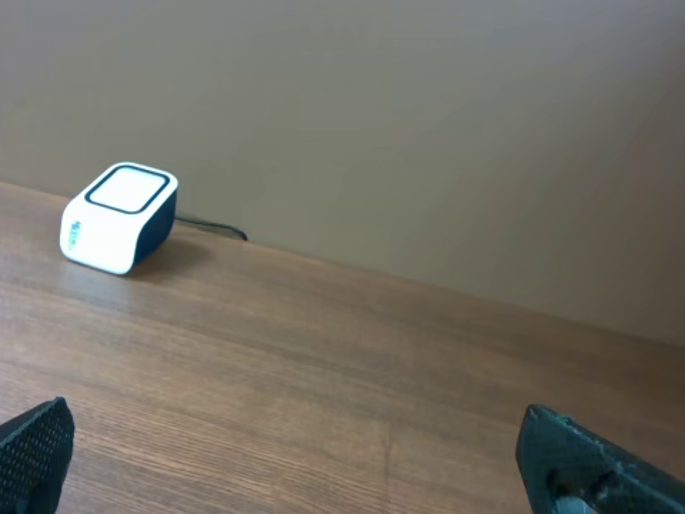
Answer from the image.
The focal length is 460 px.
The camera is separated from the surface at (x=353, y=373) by 0.434 meters.
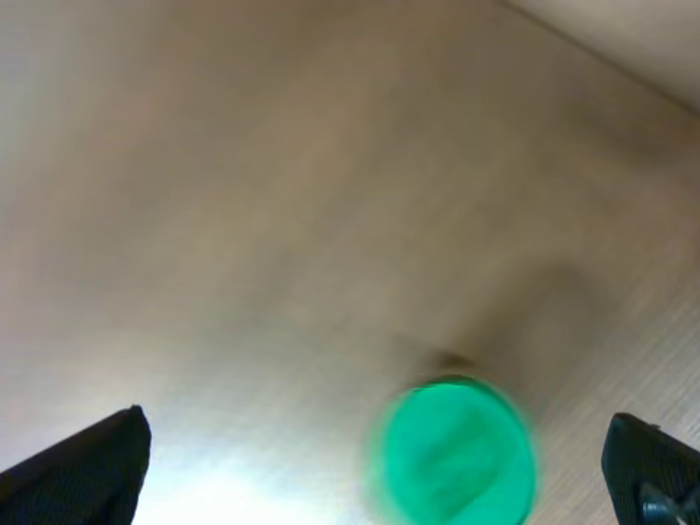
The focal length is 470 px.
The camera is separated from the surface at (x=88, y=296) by 0.335 meters.
